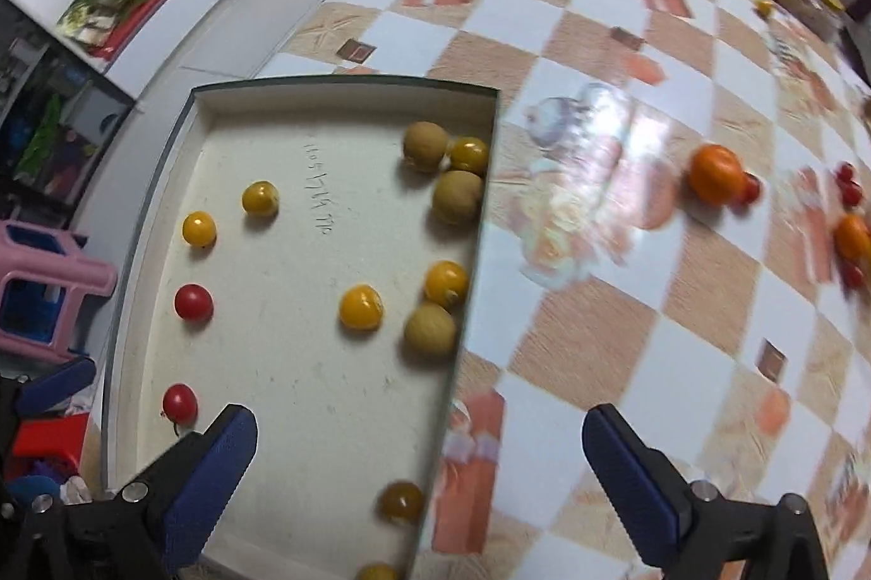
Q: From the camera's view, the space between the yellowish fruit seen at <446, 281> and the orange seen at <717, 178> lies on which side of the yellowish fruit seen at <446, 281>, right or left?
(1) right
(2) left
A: 1
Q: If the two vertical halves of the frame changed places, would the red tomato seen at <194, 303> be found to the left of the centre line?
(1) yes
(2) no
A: 2
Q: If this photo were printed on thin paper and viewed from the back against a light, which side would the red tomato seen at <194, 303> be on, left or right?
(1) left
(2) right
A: 2
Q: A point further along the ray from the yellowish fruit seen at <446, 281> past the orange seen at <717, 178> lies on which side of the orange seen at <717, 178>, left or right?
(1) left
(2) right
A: 2
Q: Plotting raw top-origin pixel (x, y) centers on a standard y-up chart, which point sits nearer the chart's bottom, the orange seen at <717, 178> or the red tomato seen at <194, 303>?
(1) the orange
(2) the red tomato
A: 1
